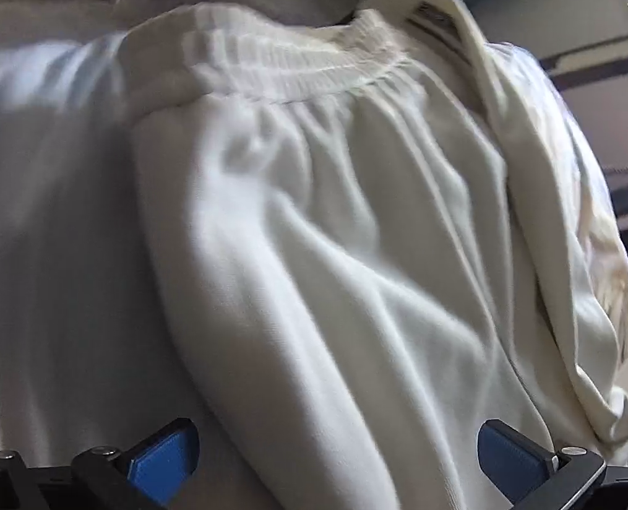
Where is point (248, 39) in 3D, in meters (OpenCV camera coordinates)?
(-0.029, -0.094, 0.185)

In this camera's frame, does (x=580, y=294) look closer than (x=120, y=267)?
No

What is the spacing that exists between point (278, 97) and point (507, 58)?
47.0 cm

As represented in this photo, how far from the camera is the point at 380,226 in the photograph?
0.251 meters

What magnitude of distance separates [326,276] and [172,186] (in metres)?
0.082

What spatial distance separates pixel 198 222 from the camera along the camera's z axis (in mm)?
157

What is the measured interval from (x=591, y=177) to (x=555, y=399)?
0.376 meters

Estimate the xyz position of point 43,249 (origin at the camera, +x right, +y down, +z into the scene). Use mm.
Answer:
(-100, -5, 150)

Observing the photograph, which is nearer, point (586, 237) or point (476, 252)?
point (476, 252)

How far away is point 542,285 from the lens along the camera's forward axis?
338 mm

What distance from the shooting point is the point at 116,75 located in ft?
0.654

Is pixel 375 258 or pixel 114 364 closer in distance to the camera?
pixel 114 364

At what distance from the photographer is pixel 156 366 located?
0.537 feet

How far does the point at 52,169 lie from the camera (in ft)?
0.530

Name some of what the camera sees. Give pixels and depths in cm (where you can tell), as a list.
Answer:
- elastic waistband (298, 63): 21.5 cm
- cream garment (572, 231)

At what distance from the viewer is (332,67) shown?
0.238m

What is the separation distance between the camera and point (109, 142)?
17.9 centimetres

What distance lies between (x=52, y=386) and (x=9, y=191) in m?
0.075
